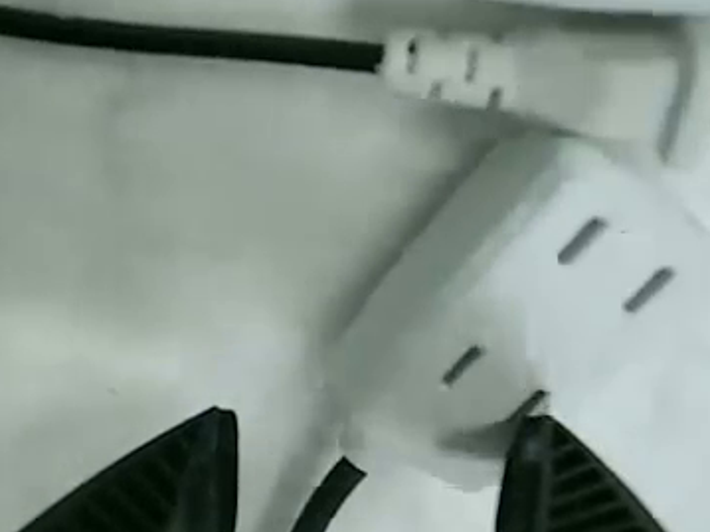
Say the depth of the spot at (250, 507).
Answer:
15.6 cm.
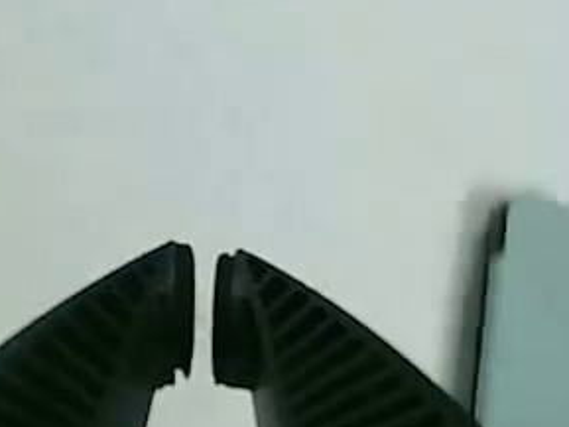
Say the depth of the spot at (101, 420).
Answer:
9.8 cm.
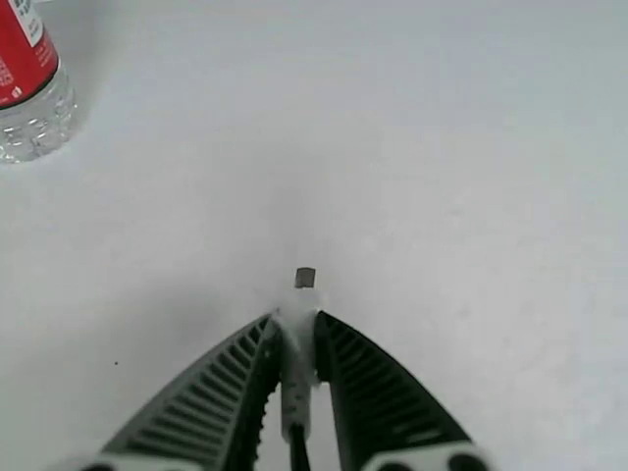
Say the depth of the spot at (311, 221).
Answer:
18.7 cm.
